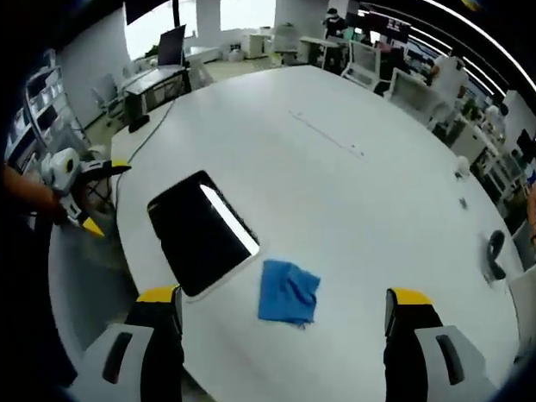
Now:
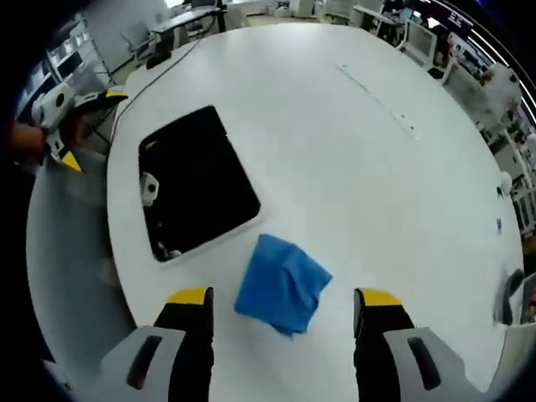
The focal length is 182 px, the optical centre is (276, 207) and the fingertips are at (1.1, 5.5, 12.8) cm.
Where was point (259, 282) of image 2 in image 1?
[272, 293]
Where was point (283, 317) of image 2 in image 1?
[294, 313]
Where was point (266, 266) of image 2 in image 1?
[274, 282]
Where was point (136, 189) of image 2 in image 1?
[153, 243]
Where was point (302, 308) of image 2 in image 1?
[306, 305]
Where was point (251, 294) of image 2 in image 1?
[268, 304]
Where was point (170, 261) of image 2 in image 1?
[198, 294]
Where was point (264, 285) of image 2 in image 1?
[275, 295]
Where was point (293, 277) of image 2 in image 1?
[295, 284]
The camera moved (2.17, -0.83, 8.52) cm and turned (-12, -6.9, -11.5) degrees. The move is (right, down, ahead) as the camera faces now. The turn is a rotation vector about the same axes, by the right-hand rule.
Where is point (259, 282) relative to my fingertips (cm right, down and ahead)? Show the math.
Match in image 1: (272, 293)
Lens distortion: too large to triangulate
Estimated depth ≈ 17.9 cm
Right of the camera ≈ -1.7 cm
Down from the camera ≈ 7.8 cm
Offset = (right, down, depth) - fingertips = (-1.7, 7.8, 17.9) - (1.1, 5.5, 12.8) = (-2.8, 2.3, 5.1) cm
Between the fingers? no
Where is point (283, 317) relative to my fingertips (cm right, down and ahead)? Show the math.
Match in image 1: (294, 313)
Lens distortion: significant, but it mostly cancels in the depth
With the camera's turn undone = (294, 313) rotated by (12, 6.9, 11.5) degrees = (297, 271)
Parallax in y = 271 - 317 = -46 px
Pixels from centre = 271 - 207 = 64 px
Depth = (focal length × move down - pixels from centre × move ahead) / parallax = (182 × (-0.83) - 64 × 8.52) / (-46) = (-151.06 - 545.28) / (-46) = -696.34 / (-46) = 15.1 cm
Right of the camera ≈ 0.7 cm
Down from the camera ≈ 10.4 cm
Offset = (right, down, depth) - fingertips = (0.7, 10.4, 15.1) - (1.1, 5.5, 12.8) = (-0.4, 4.9, 2.3) cm
Between the fingers? no
